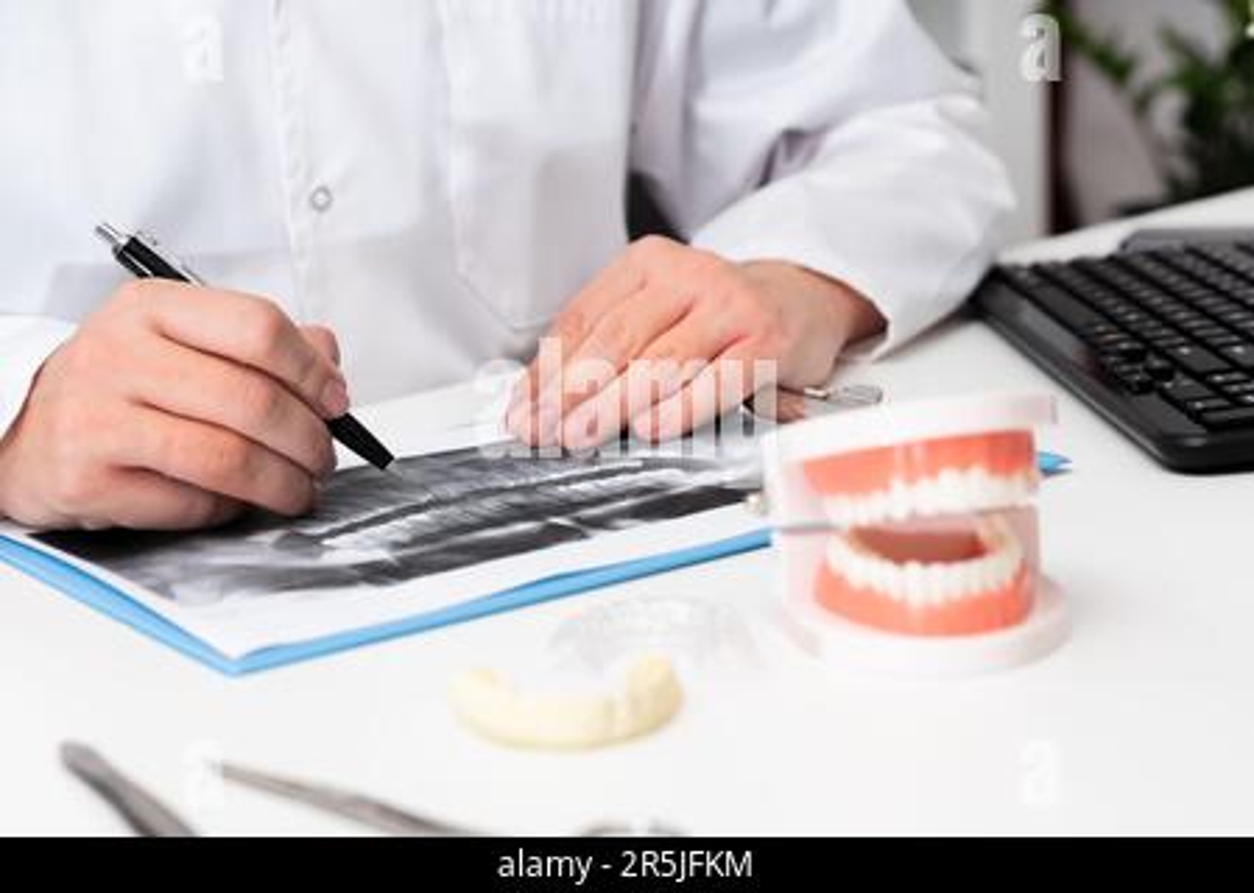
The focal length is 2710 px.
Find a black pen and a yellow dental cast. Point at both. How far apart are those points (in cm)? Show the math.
Black pen: pixel (180, 272), depth ≈ 92.7 cm
Yellow dental cast: pixel (568, 710), depth ≈ 69.8 cm
Offset in the image plane ≈ 18.8 cm
Depth offset = 92.7 − 69.8 = 22.9 cm
Distance = √(offset in the image plane² + depth offset²) = √(18.8² + 22.9²) = 29.6 cm
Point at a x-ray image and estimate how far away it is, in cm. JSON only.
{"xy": [409, 523], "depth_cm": 86.3}
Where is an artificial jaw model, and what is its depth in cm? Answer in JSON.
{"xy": [911, 520], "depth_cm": 74.5}
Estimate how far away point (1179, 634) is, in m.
0.75
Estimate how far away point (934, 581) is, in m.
0.72
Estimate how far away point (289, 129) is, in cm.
113.3
